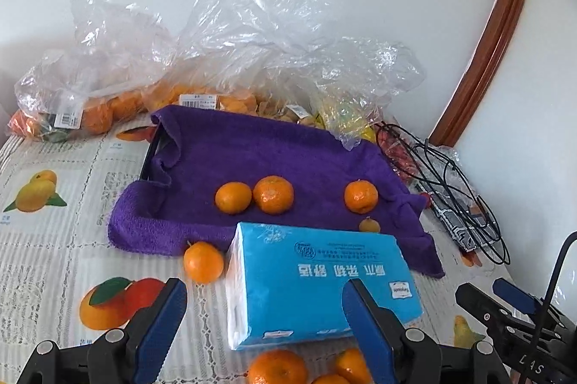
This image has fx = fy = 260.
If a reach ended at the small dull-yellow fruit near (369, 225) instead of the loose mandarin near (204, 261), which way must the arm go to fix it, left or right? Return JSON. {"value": "left"}
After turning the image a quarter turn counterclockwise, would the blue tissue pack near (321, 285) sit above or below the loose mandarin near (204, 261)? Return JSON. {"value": "above"}
